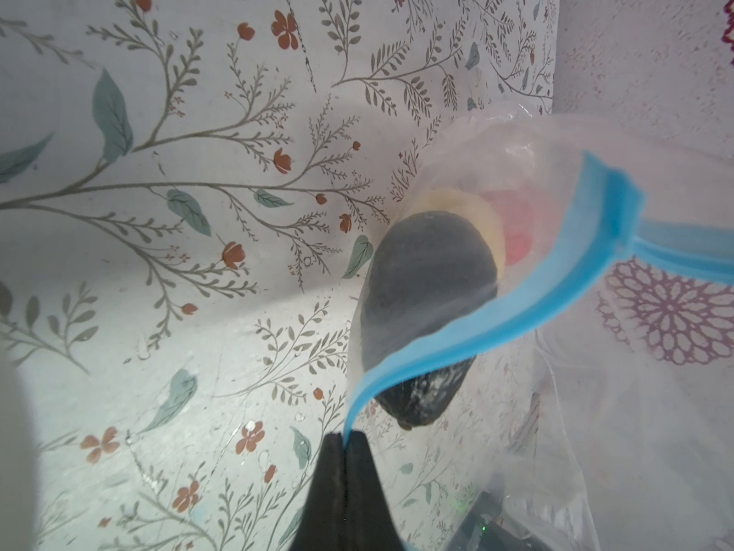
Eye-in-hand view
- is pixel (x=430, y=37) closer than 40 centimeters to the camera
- Yes
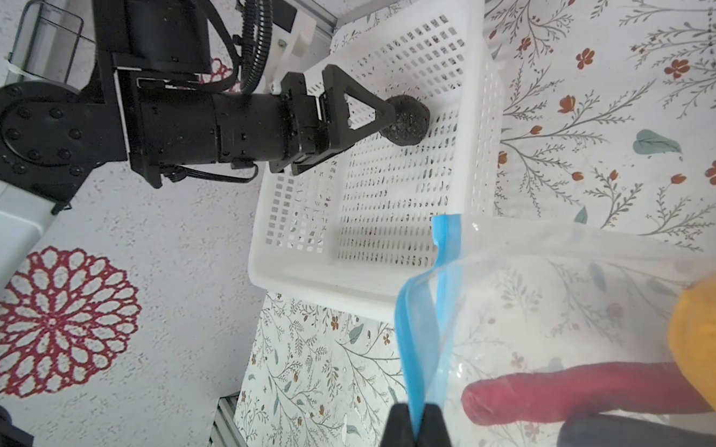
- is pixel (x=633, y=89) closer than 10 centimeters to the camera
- No
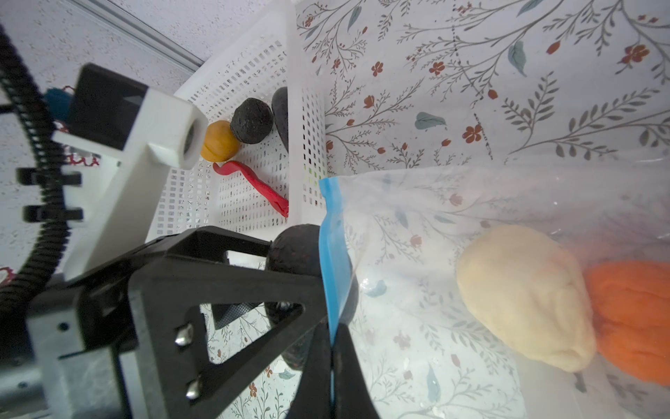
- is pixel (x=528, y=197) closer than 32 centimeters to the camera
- Yes
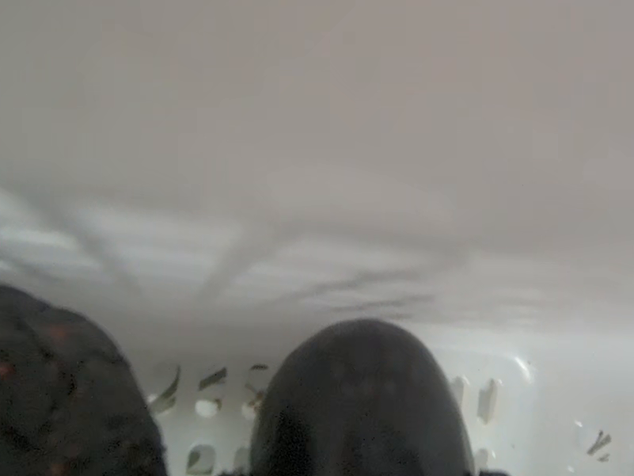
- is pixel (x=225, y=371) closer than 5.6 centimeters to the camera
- No
